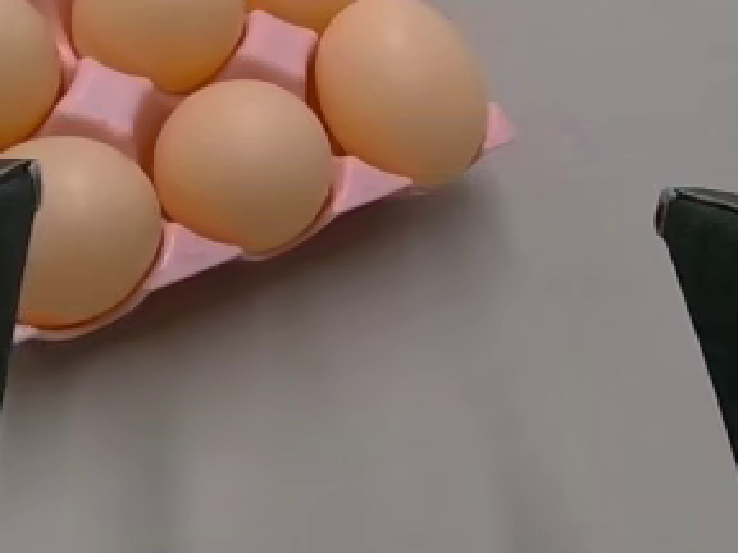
Under 0.44 m from the camera, pixel (x=398, y=180)? True or false?

true

0.3 m — is pixel (x=503, y=538) closer than that to the camera? True or false?

true

Tell me how far into the scene pixel (x=349, y=124) sits, measured from the camera. Tell me briefly.

Pixel (x=349, y=124) sits 0.234 m from the camera.

So how far is pixel (x=75, y=357) from pixel (x=513, y=526)? Tell me briefly.

The straight-line distance between pixel (x=75, y=357) and pixel (x=513, y=526) is 0.099 m.

Depth of pixel (x=65, y=395) from the viewer? Tell me briefly.

From the viewpoint of this photo, pixel (x=65, y=395) is 0.217 m away.

